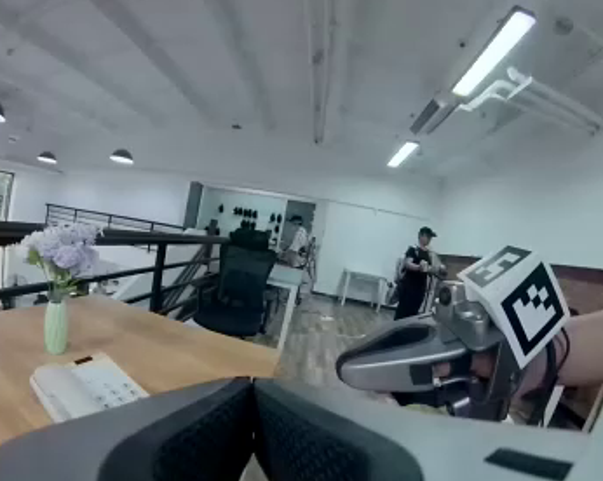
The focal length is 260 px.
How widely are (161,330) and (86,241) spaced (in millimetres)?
418

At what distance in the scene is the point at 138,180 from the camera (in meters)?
5.127

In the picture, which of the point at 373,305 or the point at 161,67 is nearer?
the point at 161,67

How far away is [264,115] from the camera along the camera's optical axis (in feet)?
15.908

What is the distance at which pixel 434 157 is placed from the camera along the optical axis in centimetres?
511.6

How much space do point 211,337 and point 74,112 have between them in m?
6.320

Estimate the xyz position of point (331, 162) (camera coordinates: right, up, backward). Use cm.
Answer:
(70.2, 172.4, -584.5)

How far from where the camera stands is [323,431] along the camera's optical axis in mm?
71

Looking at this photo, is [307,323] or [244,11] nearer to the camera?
[244,11]

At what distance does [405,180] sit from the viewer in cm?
590.1

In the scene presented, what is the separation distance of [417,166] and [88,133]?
25.735 feet

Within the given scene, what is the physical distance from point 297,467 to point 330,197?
582.0 centimetres

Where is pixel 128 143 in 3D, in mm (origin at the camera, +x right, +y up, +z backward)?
(-4014, 2377, -5207)

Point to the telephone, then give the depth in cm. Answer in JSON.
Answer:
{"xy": [88, 384], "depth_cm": 31.7}

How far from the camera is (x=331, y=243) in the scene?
5696mm

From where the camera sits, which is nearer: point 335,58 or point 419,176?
point 335,58

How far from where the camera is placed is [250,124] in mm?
5273

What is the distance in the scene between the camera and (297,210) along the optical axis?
5.801 meters
